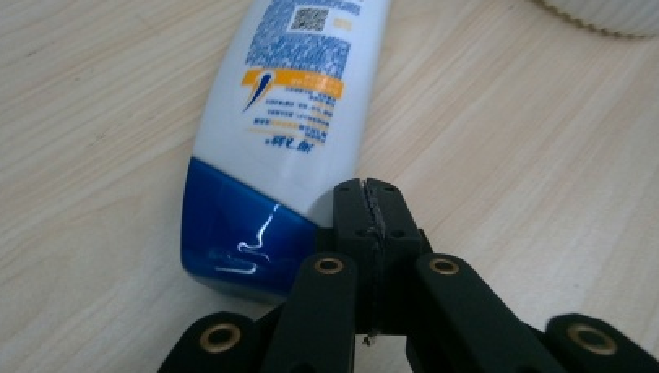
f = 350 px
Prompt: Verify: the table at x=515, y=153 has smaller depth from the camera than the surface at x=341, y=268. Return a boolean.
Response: False

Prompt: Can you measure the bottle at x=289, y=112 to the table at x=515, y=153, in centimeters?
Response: I get 10.3 cm.

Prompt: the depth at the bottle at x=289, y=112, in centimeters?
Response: Somewhere near 12.0 cm.

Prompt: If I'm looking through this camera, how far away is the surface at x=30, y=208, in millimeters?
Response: The surface at x=30, y=208 sits about 129 mm away.

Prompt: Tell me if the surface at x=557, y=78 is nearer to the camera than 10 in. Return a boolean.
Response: True

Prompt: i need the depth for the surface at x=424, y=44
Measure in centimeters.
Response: Its depth is about 18.0 cm.

